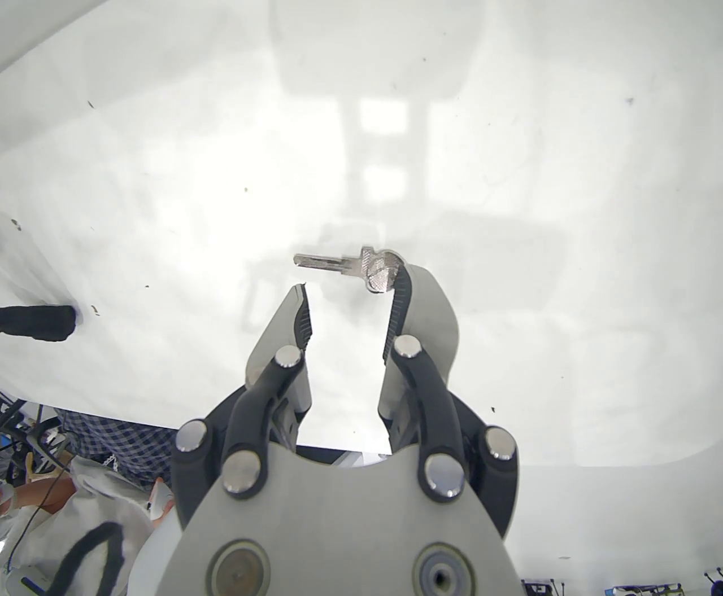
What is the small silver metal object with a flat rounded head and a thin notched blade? A key
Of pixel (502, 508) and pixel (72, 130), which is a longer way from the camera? pixel (72, 130)
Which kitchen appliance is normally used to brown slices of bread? A toaster
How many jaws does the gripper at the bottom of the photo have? The gripper has two jaws.
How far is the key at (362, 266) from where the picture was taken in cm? 14.6 cm
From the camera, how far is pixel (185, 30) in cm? 9.7 cm
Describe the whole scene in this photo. A gray and black gripper reaches over a bright white surface, with its open jaws close to a small silver key. Soft shadows and a few dark specks mark the surface, and a black object pokes in from the left. Dark checkered fabric, a pale bag and some clutter can be seen beyond the edge at the lower left.
